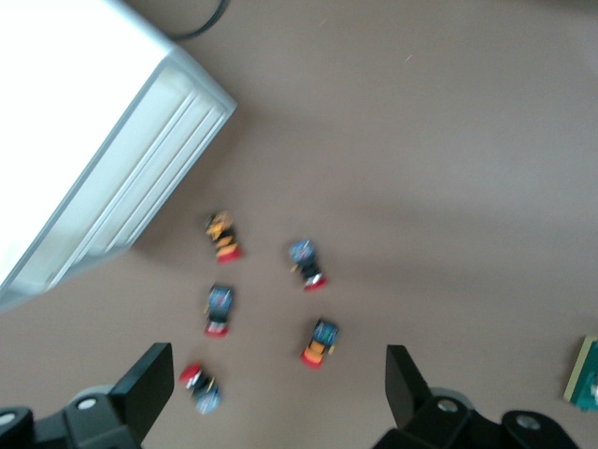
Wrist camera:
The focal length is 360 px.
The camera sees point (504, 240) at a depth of 59.3 cm.
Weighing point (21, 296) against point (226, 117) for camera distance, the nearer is point (21, 296).
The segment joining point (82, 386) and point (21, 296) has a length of 37.4 cm.
